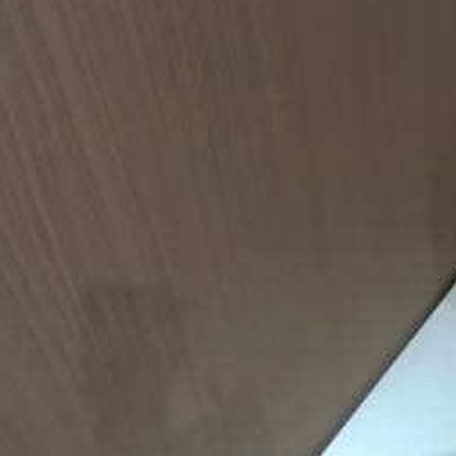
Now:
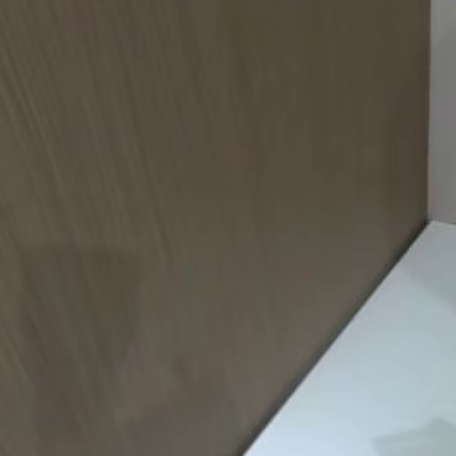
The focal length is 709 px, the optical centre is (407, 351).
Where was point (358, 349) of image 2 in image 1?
[407, 378]
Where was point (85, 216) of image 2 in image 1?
[172, 267]
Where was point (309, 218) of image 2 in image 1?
[361, 260]
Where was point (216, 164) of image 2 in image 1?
[279, 218]
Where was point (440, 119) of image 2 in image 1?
out of view
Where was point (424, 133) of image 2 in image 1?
out of view
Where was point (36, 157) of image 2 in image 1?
[136, 221]
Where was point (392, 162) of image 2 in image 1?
[436, 206]
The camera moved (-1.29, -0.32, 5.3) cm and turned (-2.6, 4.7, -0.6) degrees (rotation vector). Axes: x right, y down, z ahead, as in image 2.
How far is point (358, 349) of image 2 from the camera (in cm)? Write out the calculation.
Same point in image 1: (407, 378)
Lens distortion: small
Without the rotation = (407, 378) rotated by (2.6, -4.7, 0.6) degrees = (349, 346)
Disparity in x = 349 - 358 = -9 px, too small to triangulate
Depth ≈ 61.9 cm
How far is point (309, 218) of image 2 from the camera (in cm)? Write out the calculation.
Same point in image 1: (361, 260)
Lens distortion: small
Without the rotation = (361, 260) rotated by (2.6, -4.7, 0.6) degrees = (303, 225)
Disparity in y = 225 - 218 = 7 px, too small to triangulate
Depth ≈ 53.3 cm
